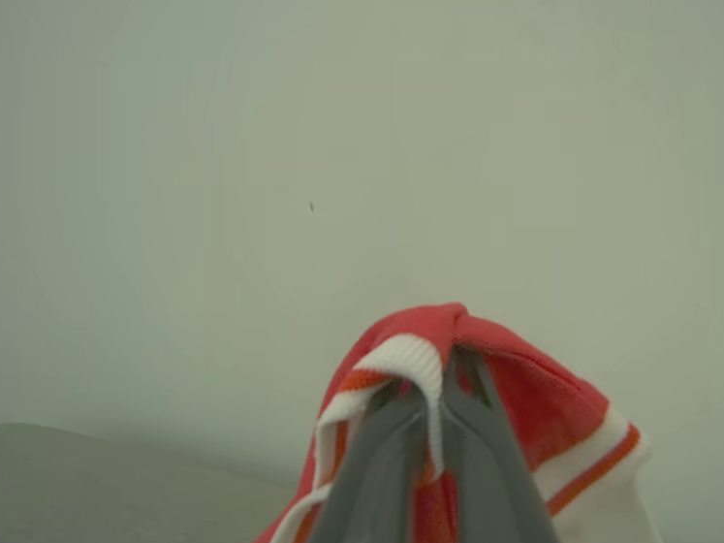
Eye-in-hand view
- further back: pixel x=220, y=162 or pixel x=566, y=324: Pixel x=220, y=162
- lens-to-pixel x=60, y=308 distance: 72.1 centimetres
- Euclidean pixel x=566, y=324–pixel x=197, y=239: 41.8 centimetres
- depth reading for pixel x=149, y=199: 60.3 centimetres
